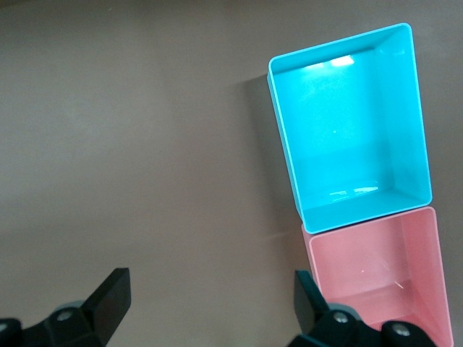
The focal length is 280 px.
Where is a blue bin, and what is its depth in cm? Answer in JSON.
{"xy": [346, 93], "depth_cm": 56.7}
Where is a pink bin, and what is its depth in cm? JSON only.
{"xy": [378, 267], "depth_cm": 63.9}
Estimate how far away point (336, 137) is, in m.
0.58
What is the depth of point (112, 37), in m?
0.54
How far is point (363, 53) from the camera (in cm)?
55.3
